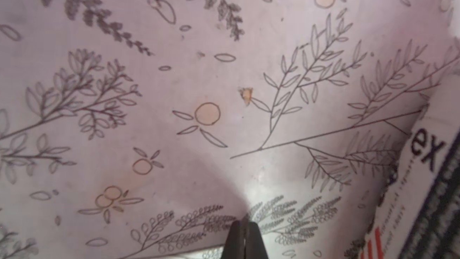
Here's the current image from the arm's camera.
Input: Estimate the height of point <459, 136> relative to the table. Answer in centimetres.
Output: 2.9 cm
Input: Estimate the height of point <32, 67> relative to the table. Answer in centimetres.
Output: 0.0 cm
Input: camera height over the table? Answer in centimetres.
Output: 7.9 cm
